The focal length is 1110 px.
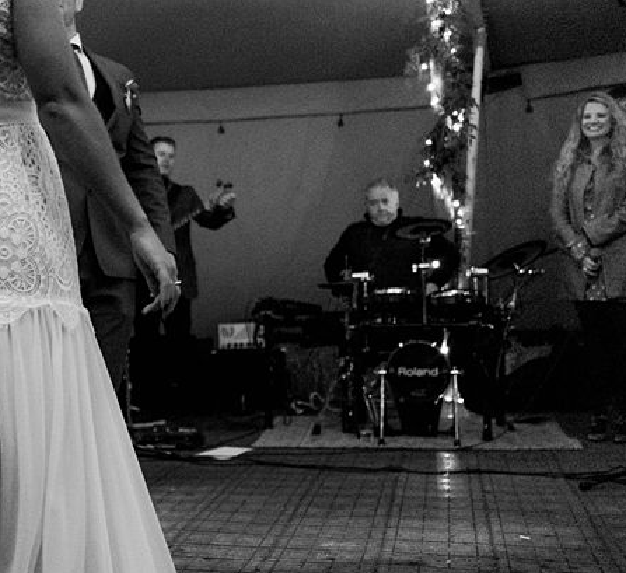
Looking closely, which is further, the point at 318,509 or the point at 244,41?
the point at 244,41

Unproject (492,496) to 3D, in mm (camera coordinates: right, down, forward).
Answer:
(688, 809, 4328)

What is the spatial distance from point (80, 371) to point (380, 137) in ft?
25.4

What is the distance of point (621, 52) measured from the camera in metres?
8.51

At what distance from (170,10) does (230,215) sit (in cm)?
189

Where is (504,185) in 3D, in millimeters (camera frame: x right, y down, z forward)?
(1534, -809, 9046)

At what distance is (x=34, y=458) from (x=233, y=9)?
682 centimetres

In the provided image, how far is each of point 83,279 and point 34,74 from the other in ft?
4.65

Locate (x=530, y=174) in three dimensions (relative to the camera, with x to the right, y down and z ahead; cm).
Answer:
(172, -89, 896)

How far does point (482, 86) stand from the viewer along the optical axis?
8794 mm

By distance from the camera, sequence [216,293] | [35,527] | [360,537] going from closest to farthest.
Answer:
[35,527] → [360,537] → [216,293]

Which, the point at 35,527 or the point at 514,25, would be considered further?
the point at 514,25

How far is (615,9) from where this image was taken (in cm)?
782

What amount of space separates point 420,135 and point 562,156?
8.73 feet

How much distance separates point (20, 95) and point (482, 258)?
7.49m

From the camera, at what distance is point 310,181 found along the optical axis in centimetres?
945

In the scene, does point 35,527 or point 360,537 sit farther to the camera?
point 360,537

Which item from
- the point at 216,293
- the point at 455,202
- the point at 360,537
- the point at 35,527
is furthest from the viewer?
the point at 216,293

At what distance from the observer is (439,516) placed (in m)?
3.94

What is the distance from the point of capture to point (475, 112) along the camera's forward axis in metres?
7.73

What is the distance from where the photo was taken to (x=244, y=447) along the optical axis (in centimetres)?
607

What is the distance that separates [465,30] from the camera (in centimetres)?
787

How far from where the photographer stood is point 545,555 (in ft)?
10.8
